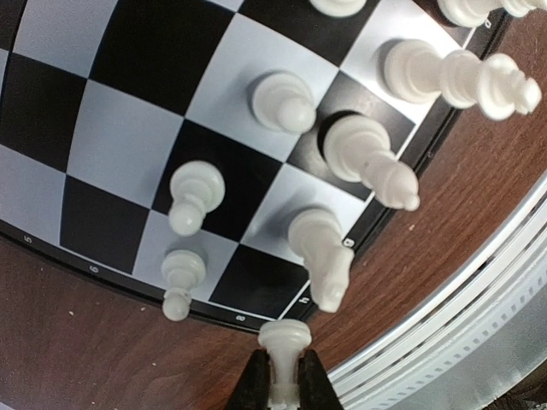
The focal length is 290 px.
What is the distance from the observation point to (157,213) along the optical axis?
86 millimetres

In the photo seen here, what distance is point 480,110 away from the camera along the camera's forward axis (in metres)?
0.099

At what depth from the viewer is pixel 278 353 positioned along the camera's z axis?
0.084 metres

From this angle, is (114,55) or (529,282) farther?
(529,282)

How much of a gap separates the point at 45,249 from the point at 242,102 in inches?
3.71

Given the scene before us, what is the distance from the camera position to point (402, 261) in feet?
0.443

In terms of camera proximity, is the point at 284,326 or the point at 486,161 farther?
the point at 486,161

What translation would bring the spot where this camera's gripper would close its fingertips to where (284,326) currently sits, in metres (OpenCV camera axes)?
(0.000, -0.017, -0.006)

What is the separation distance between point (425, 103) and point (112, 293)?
154 millimetres

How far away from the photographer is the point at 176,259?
0.091 metres

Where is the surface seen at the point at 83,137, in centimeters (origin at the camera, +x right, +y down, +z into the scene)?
(-5.9, -2.3, 7.0)

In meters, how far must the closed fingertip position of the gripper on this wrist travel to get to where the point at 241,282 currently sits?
0.034

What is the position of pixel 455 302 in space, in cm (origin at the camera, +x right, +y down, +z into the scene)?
(11.7, 5.9, 16.2)

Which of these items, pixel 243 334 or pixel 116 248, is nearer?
pixel 116 248

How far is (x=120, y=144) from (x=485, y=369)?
1.328 ft

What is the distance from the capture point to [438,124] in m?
0.083

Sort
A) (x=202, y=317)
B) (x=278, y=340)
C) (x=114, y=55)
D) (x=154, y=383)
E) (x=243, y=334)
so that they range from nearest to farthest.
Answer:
(x=114, y=55), (x=278, y=340), (x=202, y=317), (x=243, y=334), (x=154, y=383)

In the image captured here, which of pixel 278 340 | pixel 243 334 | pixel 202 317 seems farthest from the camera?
pixel 243 334

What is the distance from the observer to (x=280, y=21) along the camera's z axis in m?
0.063

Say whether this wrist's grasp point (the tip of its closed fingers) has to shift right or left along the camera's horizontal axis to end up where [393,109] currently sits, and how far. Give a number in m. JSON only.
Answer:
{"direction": "right", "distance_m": 0.033}

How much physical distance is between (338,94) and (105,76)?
65mm

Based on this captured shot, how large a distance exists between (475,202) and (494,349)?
0.222 m

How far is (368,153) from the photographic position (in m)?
0.068

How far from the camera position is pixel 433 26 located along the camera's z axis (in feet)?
0.216

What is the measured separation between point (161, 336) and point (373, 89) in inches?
6.04

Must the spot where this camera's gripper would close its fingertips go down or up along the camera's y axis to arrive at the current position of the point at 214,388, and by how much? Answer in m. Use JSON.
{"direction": "down", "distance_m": 0.072}

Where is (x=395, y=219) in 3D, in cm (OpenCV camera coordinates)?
(5.0, 0.2, 12.1)
